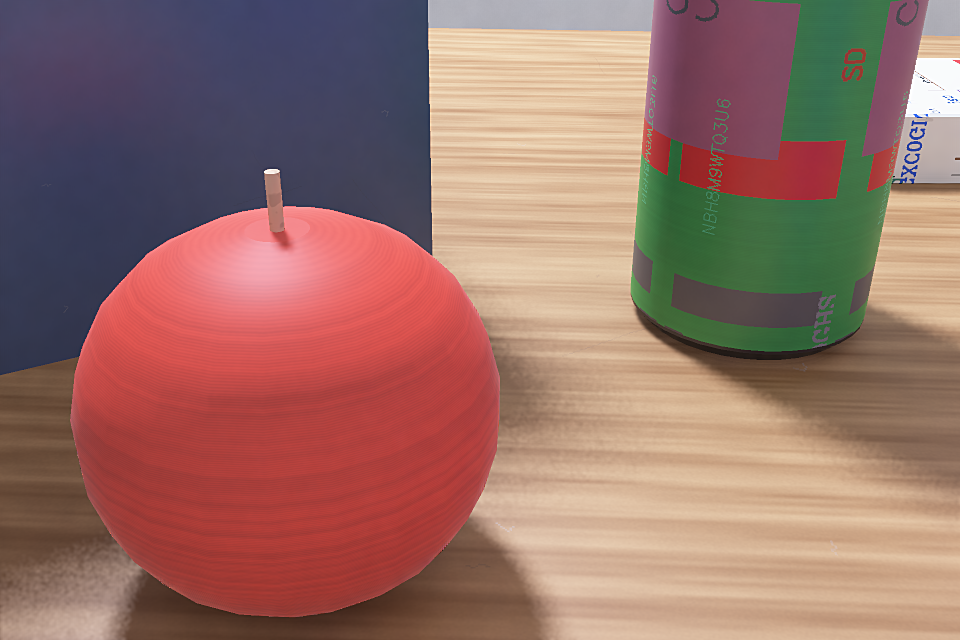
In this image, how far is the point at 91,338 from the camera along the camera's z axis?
168mm

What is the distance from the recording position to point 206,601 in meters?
0.17

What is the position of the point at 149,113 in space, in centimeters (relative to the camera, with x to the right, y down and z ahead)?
(-8.3, -5.2, 25.6)

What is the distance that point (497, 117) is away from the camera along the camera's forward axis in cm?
47.1

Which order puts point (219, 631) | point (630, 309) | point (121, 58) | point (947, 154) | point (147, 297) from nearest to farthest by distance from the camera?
point (147, 297) → point (219, 631) → point (121, 58) → point (630, 309) → point (947, 154)

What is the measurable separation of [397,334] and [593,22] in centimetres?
62.2

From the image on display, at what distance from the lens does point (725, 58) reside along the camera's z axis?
238 millimetres

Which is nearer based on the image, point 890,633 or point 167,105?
point 890,633

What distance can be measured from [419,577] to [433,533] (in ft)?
0.11

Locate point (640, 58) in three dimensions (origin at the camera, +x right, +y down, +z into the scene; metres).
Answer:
(0.090, -0.147, 0.573)

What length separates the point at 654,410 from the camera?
0.823 ft

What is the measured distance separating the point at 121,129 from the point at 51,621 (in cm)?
12.3

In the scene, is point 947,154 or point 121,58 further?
point 947,154

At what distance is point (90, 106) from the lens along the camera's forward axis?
248 mm

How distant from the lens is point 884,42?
23.4 centimetres

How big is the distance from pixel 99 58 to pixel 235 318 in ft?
0.40

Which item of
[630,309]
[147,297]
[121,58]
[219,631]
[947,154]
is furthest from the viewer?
[947,154]

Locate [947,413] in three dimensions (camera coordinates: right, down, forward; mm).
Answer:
(115, 23, 250)

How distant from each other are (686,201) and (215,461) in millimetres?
151

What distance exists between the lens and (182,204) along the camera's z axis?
0.27 metres

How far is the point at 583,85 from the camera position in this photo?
1.710 ft

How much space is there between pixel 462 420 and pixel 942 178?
298 mm
